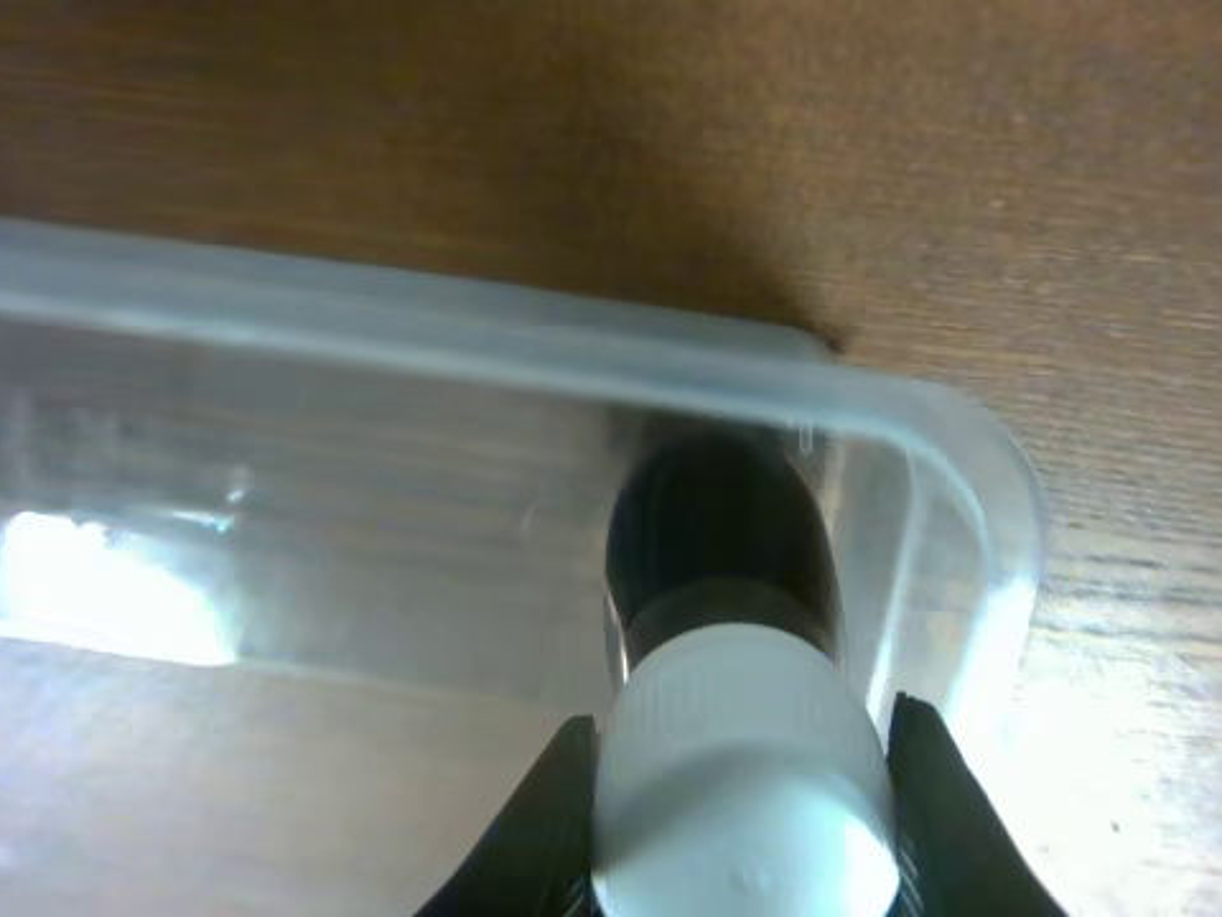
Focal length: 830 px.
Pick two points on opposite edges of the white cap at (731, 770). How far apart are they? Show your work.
Actual size ≈ 2.6 cm
Endpoints: (599, 770), (884, 770)
Size in pixels = 884 - 599 = 285 px
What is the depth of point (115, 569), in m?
0.223
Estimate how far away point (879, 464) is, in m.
0.202
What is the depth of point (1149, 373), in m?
0.192
